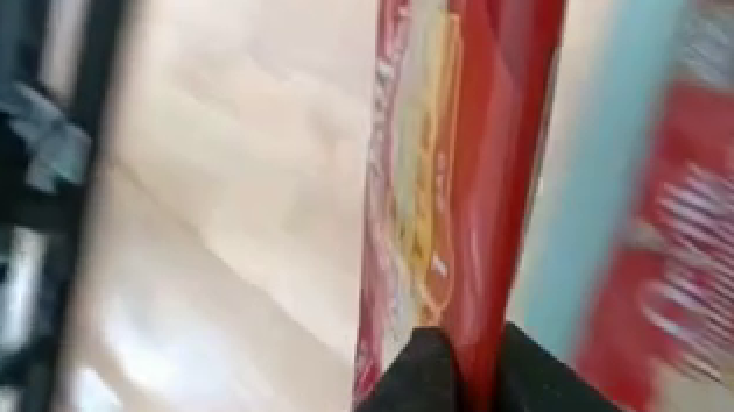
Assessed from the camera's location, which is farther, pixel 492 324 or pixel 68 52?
pixel 68 52

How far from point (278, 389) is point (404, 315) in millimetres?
349

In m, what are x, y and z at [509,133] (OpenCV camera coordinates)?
(0.016, -0.008, 0.085)

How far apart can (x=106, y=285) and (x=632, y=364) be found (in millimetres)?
560

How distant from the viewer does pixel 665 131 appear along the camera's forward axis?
0.21 m

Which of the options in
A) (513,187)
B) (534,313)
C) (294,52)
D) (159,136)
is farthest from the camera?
(159,136)

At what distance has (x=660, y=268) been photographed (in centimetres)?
21.3

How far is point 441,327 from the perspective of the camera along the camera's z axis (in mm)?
104

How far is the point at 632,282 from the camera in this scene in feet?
0.72

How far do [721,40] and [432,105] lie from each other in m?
0.12

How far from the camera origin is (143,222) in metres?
0.63

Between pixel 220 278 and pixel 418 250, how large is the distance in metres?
0.42

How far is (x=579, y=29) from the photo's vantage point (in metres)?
0.32

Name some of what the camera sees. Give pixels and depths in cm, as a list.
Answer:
- held bag [450, 82]: 10.6 cm
- basket [620, 108]: 23.3 cm

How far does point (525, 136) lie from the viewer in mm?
85

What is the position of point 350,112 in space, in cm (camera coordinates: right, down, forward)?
(-0.9, -5.2, 42.8)

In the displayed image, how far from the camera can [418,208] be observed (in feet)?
0.41

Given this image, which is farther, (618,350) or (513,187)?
(618,350)
